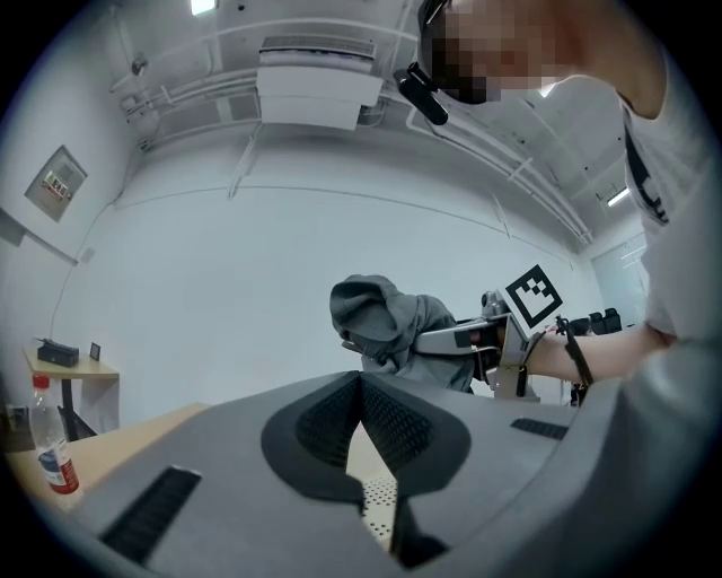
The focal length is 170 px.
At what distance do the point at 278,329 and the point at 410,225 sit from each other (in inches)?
44.36

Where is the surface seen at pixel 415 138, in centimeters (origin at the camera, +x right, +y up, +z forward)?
(68.0, 183.3, 163.3)

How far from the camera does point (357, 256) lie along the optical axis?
103.7 cm

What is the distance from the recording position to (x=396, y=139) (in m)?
1.64

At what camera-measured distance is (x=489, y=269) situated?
1276 millimetres

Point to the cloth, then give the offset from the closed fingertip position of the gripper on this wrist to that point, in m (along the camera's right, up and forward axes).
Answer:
(384, 327), offset (0.018, 0.010, 0.071)

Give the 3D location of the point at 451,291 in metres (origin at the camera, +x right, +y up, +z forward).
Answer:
(0.642, -0.027, 1.109)

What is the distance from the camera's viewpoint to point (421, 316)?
18.7 centimetres

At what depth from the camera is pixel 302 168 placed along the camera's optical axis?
1.23 metres

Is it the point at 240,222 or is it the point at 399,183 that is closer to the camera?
the point at 240,222

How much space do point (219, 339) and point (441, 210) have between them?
1871 millimetres

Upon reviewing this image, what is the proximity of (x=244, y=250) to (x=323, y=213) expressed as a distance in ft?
1.83

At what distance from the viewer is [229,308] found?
787 mm

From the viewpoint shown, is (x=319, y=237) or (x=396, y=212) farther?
(x=396, y=212)

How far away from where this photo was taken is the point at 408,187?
1387 millimetres

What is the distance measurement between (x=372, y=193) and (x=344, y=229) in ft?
1.48

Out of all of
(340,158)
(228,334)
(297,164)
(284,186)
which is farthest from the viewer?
(340,158)

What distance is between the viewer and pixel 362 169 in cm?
135.3
